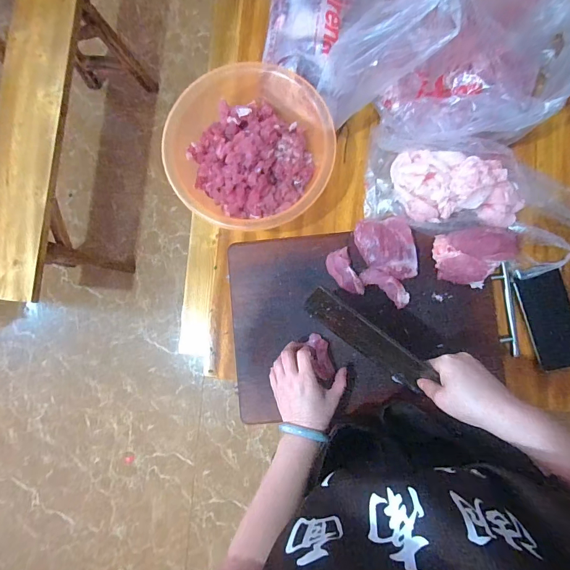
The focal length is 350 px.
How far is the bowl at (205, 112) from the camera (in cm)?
55.2
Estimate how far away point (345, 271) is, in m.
0.536
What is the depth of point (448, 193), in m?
0.520
